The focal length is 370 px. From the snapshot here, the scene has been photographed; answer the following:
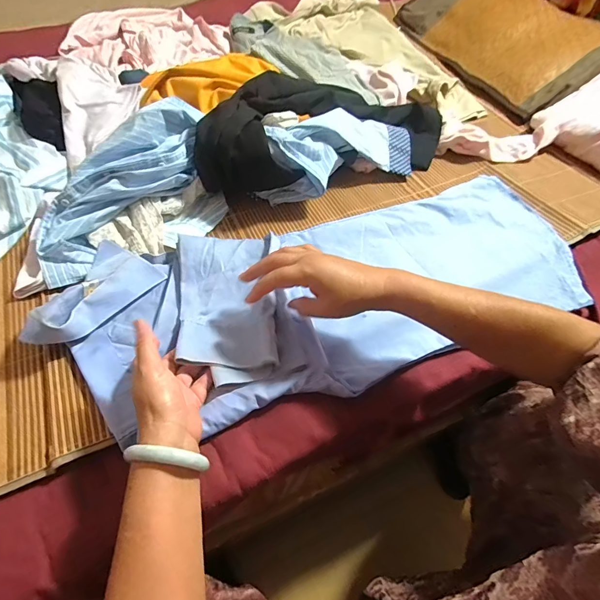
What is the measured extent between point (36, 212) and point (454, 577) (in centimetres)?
75.1

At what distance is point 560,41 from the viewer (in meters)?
0.874

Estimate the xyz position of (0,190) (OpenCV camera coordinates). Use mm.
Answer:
(-467, -170, 569)

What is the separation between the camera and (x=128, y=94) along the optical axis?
26.09 inches

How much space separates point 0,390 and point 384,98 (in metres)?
0.850

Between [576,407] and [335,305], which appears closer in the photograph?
[576,407]

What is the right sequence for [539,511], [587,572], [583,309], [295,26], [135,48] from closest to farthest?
[587,572] → [539,511] → [583,309] → [135,48] → [295,26]

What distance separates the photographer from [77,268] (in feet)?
1.710

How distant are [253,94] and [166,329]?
404 millimetres

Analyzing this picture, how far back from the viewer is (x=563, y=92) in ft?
2.644

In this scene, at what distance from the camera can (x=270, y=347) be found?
0.444m

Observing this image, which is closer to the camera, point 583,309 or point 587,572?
point 587,572

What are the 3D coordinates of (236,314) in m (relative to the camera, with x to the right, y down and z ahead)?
(-0.084, 0.019, 0.489)

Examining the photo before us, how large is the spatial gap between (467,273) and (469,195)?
18.5 cm

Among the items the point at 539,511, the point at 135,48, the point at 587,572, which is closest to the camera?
the point at 587,572

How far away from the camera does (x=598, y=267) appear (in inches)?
22.76

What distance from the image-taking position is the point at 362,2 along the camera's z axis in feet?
3.603

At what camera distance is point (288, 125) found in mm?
586

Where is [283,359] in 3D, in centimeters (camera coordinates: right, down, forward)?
(-2.0, 7.3, 44.8)

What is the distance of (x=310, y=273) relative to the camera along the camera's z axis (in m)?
0.392

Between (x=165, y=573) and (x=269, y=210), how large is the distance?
1.695 ft

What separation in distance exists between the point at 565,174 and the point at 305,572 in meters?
0.923

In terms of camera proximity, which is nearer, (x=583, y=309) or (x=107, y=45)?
(x=583, y=309)
